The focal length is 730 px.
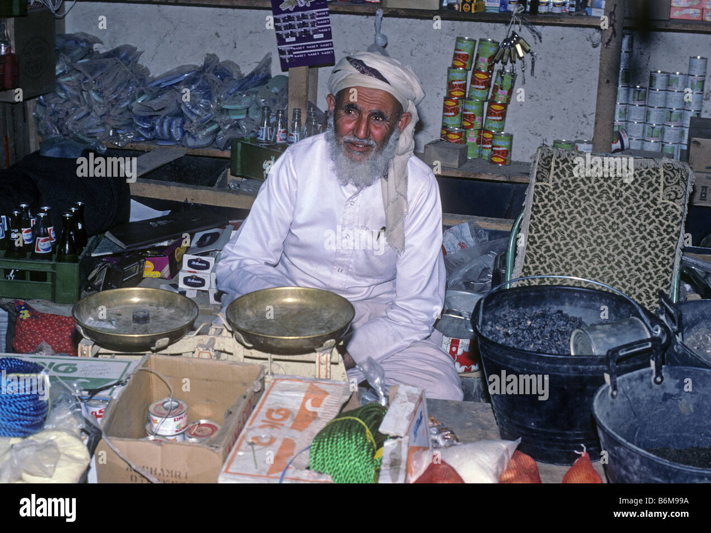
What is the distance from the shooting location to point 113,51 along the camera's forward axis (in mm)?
5247

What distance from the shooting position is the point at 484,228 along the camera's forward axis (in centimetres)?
422

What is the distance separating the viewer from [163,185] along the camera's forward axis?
451cm

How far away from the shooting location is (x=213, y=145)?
4967 mm

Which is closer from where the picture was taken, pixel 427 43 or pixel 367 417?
pixel 367 417

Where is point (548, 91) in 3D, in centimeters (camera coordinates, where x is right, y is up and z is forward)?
(137, 124, 515)

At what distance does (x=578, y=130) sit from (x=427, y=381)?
317 centimetres

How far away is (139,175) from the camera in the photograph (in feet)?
14.8

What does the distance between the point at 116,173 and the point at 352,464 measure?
3276mm

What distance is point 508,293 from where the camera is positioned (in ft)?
7.27

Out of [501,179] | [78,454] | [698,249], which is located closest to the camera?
[78,454]

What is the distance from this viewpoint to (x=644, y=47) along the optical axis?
4679 mm

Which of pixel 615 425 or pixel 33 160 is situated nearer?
pixel 615 425

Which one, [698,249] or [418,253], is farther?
[698,249]

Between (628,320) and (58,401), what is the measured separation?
56.2 inches

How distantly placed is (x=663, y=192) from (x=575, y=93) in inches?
96.4

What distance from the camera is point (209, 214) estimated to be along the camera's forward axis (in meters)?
4.36

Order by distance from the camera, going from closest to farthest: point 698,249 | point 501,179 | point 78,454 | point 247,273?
point 78,454 → point 247,273 → point 698,249 → point 501,179

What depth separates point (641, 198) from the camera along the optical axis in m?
2.90

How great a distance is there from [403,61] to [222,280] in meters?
2.95

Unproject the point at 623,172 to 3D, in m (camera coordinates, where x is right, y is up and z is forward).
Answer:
(1.08, 0.38, 2.94)

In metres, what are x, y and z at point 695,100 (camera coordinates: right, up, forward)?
(2.25, 1.10, 4.81)

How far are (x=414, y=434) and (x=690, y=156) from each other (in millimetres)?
3441
